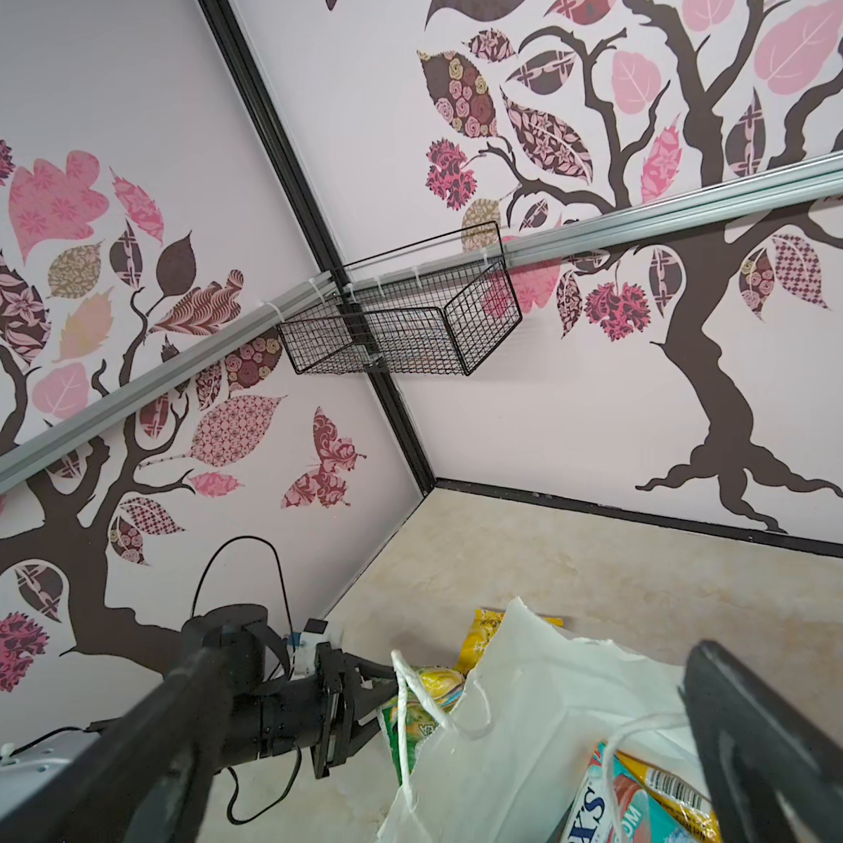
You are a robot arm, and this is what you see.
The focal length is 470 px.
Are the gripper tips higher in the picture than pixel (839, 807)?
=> yes
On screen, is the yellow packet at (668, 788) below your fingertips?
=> yes
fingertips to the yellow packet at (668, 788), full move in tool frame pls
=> 16.9 centimeters right; 33.1 centimeters down; 13.7 centimeters forward
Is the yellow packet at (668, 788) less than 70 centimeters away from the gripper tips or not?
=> yes
